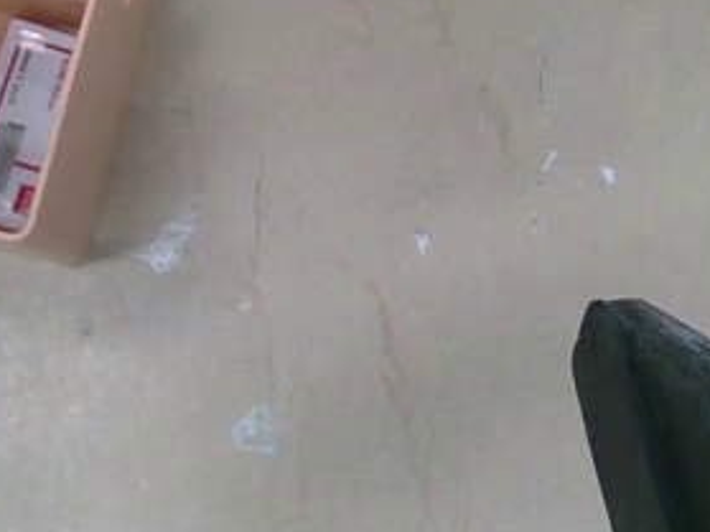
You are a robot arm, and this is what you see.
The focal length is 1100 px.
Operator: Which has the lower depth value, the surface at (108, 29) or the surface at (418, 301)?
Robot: It looks like the surface at (108, 29) is nearer.
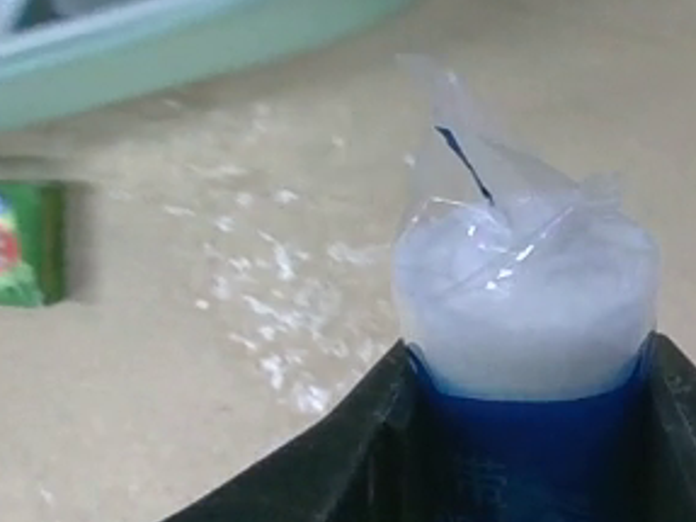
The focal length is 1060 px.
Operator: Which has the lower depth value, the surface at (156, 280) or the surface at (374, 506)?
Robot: It looks like the surface at (374, 506) is nearer.
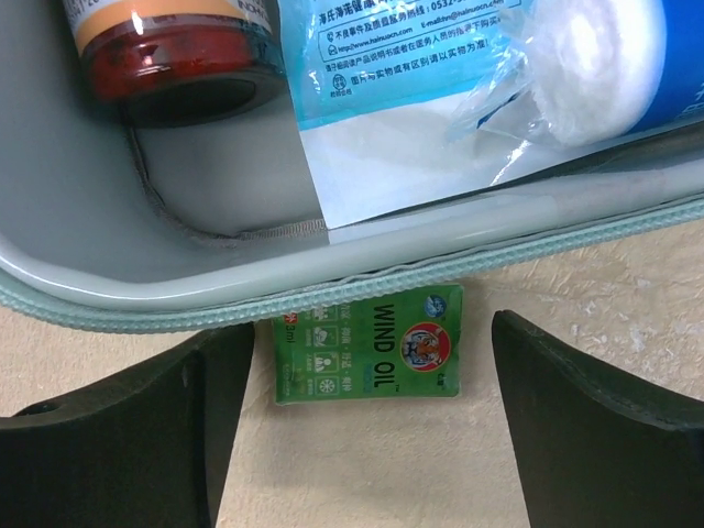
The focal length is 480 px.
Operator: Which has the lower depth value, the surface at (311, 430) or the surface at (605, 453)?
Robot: It looks like the surface at (605, 453) is nearer.
